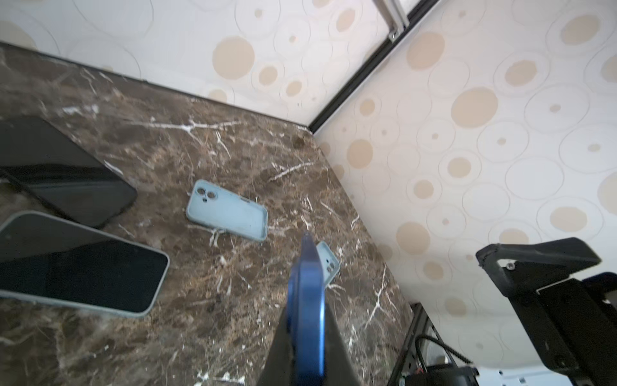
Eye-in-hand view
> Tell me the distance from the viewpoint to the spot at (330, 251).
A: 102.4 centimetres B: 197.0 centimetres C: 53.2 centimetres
C
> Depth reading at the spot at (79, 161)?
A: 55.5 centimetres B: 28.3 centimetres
B
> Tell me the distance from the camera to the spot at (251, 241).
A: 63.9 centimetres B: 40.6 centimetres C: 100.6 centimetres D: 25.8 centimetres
B
